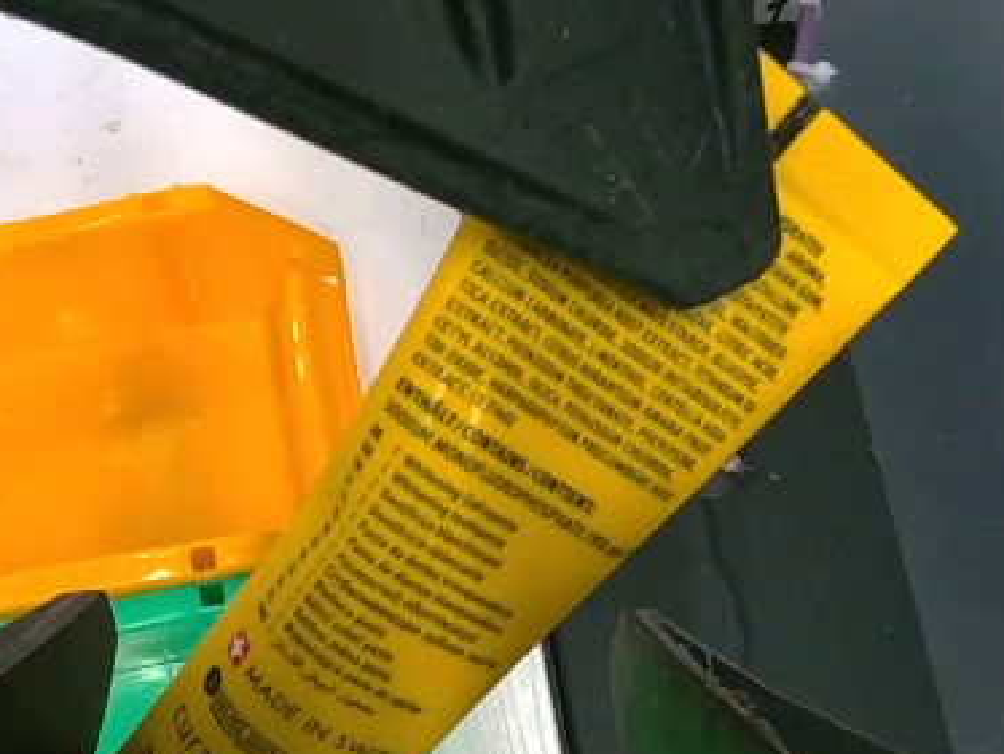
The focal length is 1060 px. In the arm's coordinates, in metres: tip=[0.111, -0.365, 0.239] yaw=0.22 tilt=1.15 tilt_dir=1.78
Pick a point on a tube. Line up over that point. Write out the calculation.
Tube: pixel (546, 414)
Going straight down, the gripper lands at: (359, 627)
Gap right in the image ~ 0.020 m
Gap up in the image ~ 0.015 m
Image right, in the arm's axes = (cos(yaw), sin(yaw)) = (cos(0.22), sin(0.22)) = (0.976, 0.218)
Image up, in the arm's axes = (-sin(yaw), cos(yaw)) = (-0.218, 0.976)
Move = gap right * image right + gap up * image up = 0.020 * (0.976, 0.218) + 0.015 * (-0.218, 0.976) = (0.016, 0.019) m
Goal = tip + move = (0.111, -0.365) + (0.016, 0.019) = (0.127, -0.346) m
Length of the move = sqrt(0.016**2 + 0.019**2) = 0.025 m
Lined up before the move (within 0.02 m)? 0.025 >= 0.02, so no
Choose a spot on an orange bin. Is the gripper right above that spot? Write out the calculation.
Orange bin: pixel (20, 414)
Going straight down, the gripper lands at: (359, 627)
Gap right in the image ~ -0.129 m
Gap up in the image ~ 0.108 m
Image right, in the arm's axes = (cos(yaw), sin(yaw)) = (cos(0.22), sin(0.22)) = (0.976, 0.218)
Image up, in the arm's axes = (-sin(yaw), cos(yaw)) = (-0.218, 0.976)
Move = gap right * image right + gap up * image up = -0.129 * (0.976, 0.218) + 0.108 * (-0.218, 0.976) = (-0.149, 0.077) m
Goal = tip + move = (0.111, -0.365) + (-0.149, 0.077) = (-0.038, -0.288) m
Length of the move = sqrt((-0.149)**2 + 0.077**2) = 0.168 m
Lined up (within 0.02 m)? 0.168 >= 0.02, so no
